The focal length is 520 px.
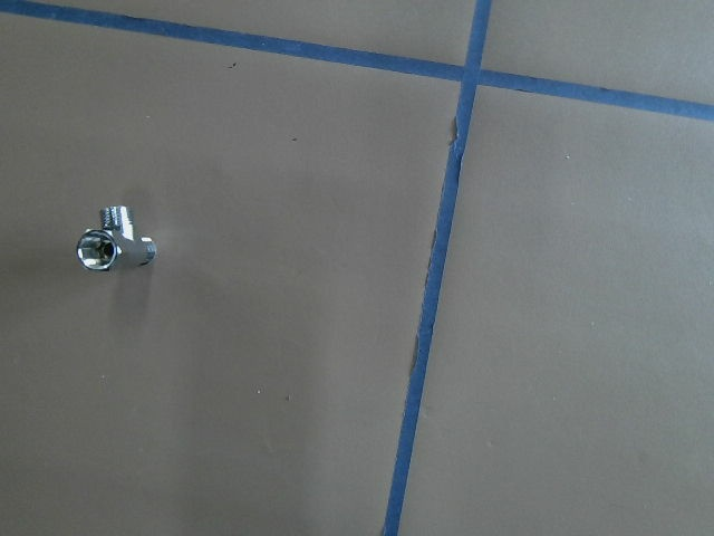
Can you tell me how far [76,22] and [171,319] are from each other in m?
0.212

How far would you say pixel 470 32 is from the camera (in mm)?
341

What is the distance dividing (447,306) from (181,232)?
0.189 m

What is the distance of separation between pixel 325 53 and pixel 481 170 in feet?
0.428

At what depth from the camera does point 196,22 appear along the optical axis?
13.67 inches

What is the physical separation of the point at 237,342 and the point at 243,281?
42 mm

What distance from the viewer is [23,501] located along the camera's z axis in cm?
36.5

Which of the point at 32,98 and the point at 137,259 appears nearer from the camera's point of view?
the point at 137,259

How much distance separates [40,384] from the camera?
36.1cm

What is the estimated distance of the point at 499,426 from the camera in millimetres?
351

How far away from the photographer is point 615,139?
1.117ft

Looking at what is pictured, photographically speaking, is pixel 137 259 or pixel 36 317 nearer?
pixel 137 259

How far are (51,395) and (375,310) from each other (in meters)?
0.235

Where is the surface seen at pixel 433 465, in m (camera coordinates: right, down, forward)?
(0.051, 0.136, 0.354)

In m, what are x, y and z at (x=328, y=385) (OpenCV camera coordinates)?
(-0.020, 0.082, 0.354)

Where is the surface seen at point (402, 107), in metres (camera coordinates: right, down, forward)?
(0.029, -0.106, 0.344)

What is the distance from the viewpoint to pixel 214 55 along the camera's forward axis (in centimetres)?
34.7

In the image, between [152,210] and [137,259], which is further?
[152,210]

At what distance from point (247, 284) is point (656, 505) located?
1.041 feet

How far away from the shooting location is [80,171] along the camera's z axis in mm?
354

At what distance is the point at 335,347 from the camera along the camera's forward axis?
0.353 meters
